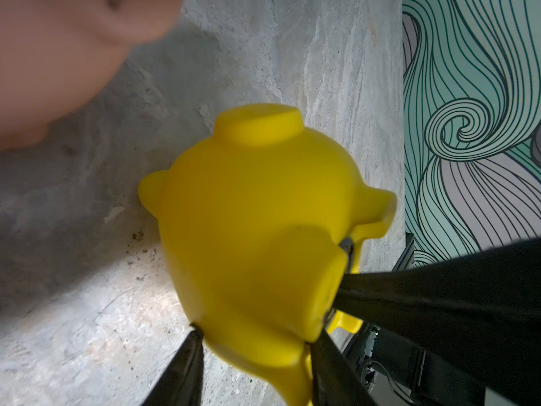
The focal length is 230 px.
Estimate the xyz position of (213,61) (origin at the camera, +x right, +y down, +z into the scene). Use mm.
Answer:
(-39, -89, 153)

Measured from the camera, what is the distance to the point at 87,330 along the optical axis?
10.8 cm

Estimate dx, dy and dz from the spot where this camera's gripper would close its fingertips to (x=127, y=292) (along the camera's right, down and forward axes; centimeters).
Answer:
(-7.3, -0.5, 2.7)

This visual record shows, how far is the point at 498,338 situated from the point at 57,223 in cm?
16.5

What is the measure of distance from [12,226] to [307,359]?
0.131 meters

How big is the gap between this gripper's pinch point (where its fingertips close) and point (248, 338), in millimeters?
12

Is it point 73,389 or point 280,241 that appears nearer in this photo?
point 280,241

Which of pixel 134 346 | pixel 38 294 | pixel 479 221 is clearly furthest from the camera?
pixel 479 221

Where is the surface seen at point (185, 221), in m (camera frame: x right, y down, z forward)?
(-0.034, 0.007, 0.088)

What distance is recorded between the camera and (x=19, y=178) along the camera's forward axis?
3.49 inches

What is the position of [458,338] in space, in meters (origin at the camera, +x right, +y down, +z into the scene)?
(0.055, 0.037, 0.070)

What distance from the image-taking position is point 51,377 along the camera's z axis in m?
0.098

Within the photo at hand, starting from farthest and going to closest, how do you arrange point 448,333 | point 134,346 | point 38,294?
point 134,346, point 38,294, point 448,333

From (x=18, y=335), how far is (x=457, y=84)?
667 millimetres

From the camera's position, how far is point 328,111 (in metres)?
0.266

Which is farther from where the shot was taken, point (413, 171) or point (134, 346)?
point (413, 171)

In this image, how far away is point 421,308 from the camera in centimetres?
7.7

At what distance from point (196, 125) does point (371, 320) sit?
137 millimetres

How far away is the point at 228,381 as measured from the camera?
0.177 meters

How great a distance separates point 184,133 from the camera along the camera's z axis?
0.463 feet

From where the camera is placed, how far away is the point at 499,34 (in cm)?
42.4

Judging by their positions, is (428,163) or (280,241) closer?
(280,241)

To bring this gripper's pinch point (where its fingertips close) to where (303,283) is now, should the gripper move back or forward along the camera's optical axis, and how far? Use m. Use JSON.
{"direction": "back", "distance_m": 0.023}

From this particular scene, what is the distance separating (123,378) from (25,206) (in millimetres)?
100

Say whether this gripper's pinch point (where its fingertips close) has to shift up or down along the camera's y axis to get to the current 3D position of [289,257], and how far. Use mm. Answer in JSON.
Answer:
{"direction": "up", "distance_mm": 36}

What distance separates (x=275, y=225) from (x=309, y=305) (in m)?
0.026

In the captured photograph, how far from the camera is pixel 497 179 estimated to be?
0.486 meters
